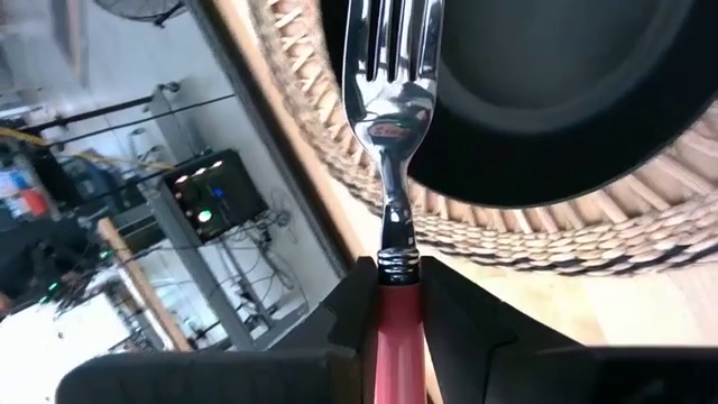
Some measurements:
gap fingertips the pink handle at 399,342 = 2.3 cm.
